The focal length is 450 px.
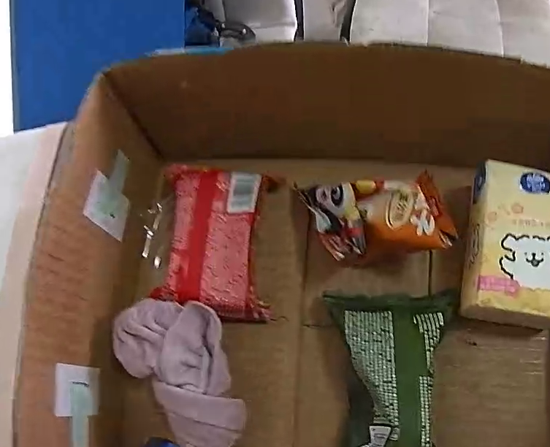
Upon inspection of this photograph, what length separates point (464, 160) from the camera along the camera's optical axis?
0.959 ft

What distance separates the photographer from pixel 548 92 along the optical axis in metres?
0.22

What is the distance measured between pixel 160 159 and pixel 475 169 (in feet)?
0.77

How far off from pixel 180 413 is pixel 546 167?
0.29m

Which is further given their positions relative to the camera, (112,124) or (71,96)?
(71,96)

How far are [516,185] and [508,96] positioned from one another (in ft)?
0.18

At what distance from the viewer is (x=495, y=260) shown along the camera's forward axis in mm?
226

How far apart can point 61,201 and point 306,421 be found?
0.645 ft

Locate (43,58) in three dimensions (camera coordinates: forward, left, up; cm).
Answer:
(64.1, 39.3, 28.7)

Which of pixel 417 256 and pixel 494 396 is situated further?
pixel 417 256

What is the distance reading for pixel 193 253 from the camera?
0.896ft

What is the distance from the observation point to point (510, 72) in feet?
0.70

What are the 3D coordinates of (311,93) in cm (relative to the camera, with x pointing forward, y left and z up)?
(26.1, -1.9, 7.8)

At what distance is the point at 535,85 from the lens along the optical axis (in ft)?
0.70

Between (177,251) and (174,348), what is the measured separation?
6.2 centimetres

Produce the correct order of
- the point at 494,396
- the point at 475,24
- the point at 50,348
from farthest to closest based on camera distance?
the point at 475,24 → the point at 494,396 → the point at 50,348

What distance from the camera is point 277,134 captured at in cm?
30.2

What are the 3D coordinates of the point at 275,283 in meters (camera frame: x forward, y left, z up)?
(0.292, 0.000, -0.039)

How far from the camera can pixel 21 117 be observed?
0.67m

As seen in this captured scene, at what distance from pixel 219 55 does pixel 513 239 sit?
196 millimetres

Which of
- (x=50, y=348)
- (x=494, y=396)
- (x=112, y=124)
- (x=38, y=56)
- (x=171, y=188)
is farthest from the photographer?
(x=38, y=56)

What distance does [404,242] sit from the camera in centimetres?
24.9

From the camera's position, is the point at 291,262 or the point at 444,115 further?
the point at 291,262
